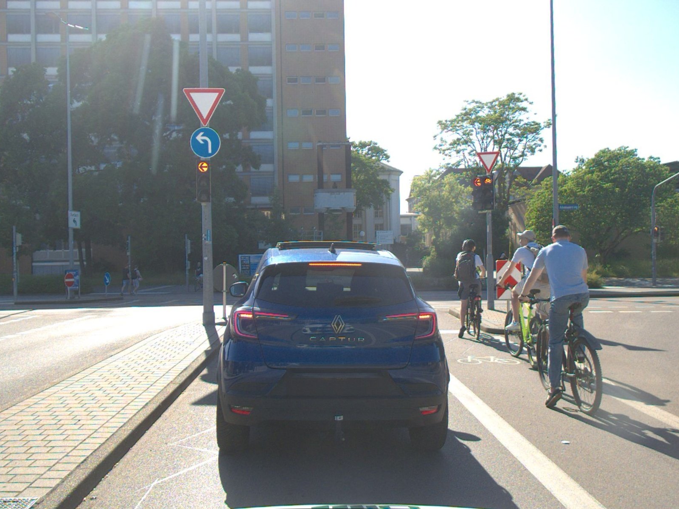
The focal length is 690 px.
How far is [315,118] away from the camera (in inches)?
3134

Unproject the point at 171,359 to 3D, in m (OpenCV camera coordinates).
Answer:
(-2.24, 1.34, 9.12)

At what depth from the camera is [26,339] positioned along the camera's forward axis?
1312 cm

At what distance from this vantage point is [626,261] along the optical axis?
48.3 m

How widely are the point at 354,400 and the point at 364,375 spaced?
0.19 metres

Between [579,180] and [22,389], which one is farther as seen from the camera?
[579,180]

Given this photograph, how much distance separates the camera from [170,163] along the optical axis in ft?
164

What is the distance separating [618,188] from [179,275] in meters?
30.9

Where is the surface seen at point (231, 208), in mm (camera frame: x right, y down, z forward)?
(-10062, -4067, 63811)

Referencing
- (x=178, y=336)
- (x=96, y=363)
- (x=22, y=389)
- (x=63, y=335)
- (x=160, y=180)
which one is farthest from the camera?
(x=160, y=180)

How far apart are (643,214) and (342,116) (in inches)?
1739

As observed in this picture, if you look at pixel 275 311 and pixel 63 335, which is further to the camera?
pixel 63 335

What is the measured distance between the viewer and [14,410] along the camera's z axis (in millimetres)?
6129

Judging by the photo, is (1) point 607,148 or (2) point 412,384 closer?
(2) point 412,384

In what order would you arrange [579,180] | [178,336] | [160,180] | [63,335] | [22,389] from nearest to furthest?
[22,389] < [178,336] < [63,335] < [579,180] < [160,180]

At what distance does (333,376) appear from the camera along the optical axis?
4.83 meters

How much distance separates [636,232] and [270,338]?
1918 inches

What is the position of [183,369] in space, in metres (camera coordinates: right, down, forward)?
(-1.91, 1.34, 8.35)

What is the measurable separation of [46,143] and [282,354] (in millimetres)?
50303

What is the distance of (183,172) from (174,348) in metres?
42.8

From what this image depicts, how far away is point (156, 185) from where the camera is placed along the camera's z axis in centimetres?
5025

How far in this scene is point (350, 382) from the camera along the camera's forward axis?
4.95m

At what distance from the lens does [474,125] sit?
73.0m
